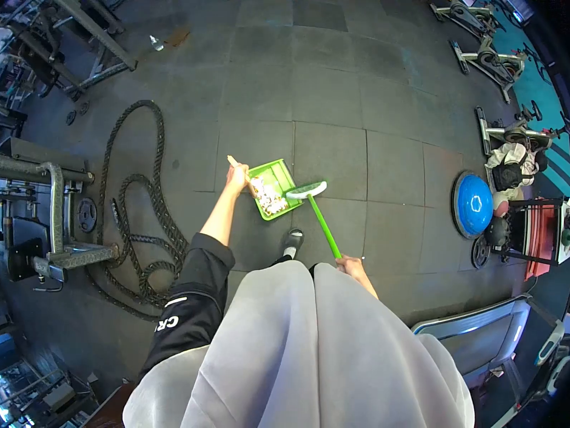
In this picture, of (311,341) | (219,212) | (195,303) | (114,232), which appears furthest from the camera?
(114,232)

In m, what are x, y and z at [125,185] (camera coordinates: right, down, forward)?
(-1.126, -0.209, 1.256)

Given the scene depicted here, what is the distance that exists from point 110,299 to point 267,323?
1.790 m

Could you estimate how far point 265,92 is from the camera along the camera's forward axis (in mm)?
1355

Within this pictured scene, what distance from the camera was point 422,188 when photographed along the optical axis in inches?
53.13

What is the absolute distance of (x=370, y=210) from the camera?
1353 millimetres

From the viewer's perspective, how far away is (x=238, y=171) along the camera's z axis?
20.69 inches

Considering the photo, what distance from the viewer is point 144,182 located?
126.4cm

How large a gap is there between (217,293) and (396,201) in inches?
53.15

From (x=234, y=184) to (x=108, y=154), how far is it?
4.828 feet

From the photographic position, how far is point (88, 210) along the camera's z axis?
1229 mm

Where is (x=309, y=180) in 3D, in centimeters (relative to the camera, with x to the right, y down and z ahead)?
(15.3, -21.1, 136.4)

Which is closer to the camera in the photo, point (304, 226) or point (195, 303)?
point (195, 303)

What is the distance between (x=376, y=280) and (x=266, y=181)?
0.938m

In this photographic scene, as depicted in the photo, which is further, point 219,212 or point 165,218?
point 165,218

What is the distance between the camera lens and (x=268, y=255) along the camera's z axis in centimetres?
126.6

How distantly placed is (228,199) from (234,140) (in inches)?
39.97

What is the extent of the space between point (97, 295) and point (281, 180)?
1.937 m

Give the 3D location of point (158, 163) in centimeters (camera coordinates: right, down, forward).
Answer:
(-84.7, -35.0, 127.5)

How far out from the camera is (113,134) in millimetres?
1241

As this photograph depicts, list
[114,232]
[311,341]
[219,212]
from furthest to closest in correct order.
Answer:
1. [114,232]
2. [219,212]
3. [311,341]

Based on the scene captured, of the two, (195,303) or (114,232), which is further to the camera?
(114,232)

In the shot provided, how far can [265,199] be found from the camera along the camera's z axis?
1.330m
